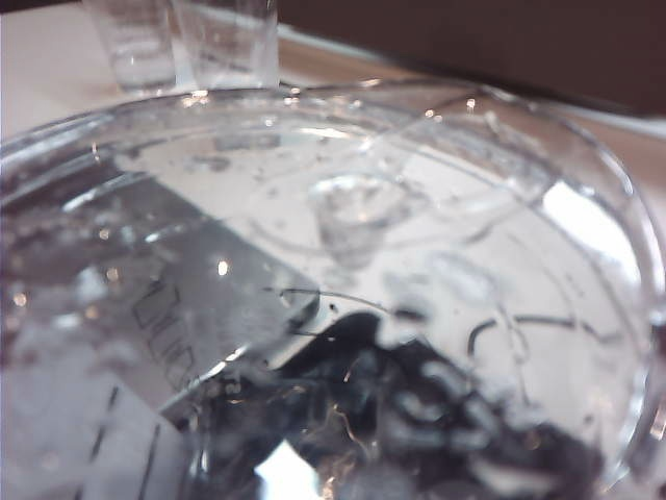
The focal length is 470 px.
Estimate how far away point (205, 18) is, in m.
0.356
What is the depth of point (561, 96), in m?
0.470
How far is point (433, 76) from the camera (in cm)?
57.1
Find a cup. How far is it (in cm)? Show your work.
Location: (230, 35)
Endpoints: (185, 44), (275, 42)
Apparent size = sqrt((275 - 185)**2 + (44 - 42)**2) = 90 px
Physical size ~ 7.3 cm
Distance = focal length * physical size / apparent size = 470 * 7.3 / 90 = 38.1 cm
